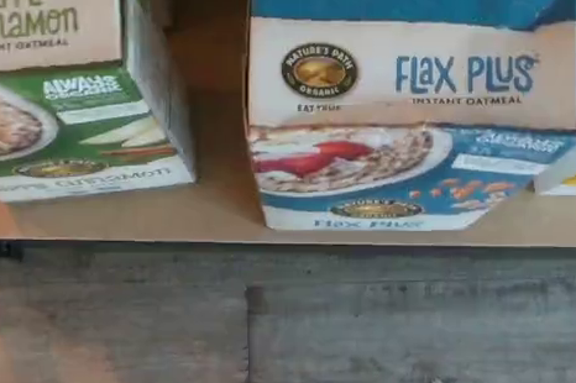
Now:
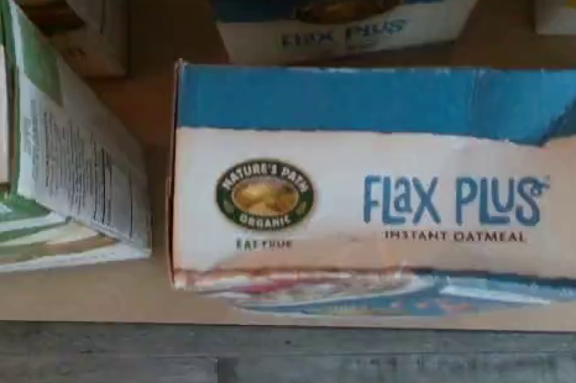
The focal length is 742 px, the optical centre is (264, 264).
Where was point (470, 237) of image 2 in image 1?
[479, 102]
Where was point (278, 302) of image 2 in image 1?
[317, 188]
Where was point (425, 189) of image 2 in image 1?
[444, 66]
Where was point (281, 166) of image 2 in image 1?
[331, 48]
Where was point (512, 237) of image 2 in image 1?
[511, 100]
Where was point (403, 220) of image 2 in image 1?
[426, 90]
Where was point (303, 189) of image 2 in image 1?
[348, 66]
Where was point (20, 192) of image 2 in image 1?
[128, 70]
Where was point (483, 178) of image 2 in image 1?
[489, 57]
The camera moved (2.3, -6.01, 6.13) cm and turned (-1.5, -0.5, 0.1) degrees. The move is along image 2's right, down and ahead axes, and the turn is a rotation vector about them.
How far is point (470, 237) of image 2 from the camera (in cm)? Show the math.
Match in image 1: (479, 102)
Lens distortion: small
With the camera's turn undone = (479, 102) rotated by (1.5, 0.5, -0.1) degrees = (487, 81)
Shift in y = 81 - 237 = -156 px
Pixels from centre = 81 - 264 = -183 px
Depth = (focal length × move down - pixels from centre × move ahead) / shift = (742 × (-6.01) - (-183) × 6.13) / (-156) = (-4459.42 - (-1121.79)) / (-156) = -3337.63 / (-156) = 21.4 cm
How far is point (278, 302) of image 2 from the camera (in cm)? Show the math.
Match in image 1: (317, 188)
Lens distortion: small
With the camera's turn undone = (317, 188) rotated by (1.5, 0.5, -0.1) degrees = (324, 168)
Shift in y = 168 - 302 = -134 px
Pixels from centre = 168 - 264 = -96 px
Depth = (focal length × move down - pixels from centre × move ahead) / shift = (742 × (-6.01) - (-96) × 6.13) / (-134) = (-4459.42 - (-588.48)) / (-134) = -3870.94 / (-134) = 28.9 cm
